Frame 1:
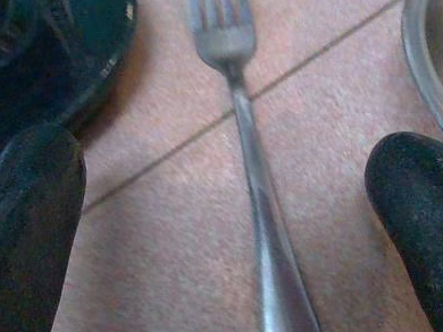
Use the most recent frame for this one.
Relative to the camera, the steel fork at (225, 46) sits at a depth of 6.3 inches.
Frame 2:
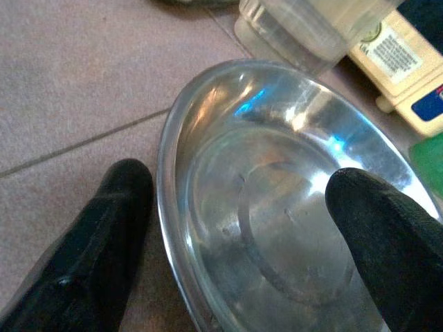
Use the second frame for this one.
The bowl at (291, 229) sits 5.2 inches from the camera.
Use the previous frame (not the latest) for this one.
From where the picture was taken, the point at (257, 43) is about 6.4 inches away.
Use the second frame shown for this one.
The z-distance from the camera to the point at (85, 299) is 2.2 inches.
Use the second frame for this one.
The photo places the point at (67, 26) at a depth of 5.0 inches.
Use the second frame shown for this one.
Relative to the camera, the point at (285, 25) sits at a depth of 7.2 inches.
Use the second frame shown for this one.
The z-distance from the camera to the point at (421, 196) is 6.5 inches.
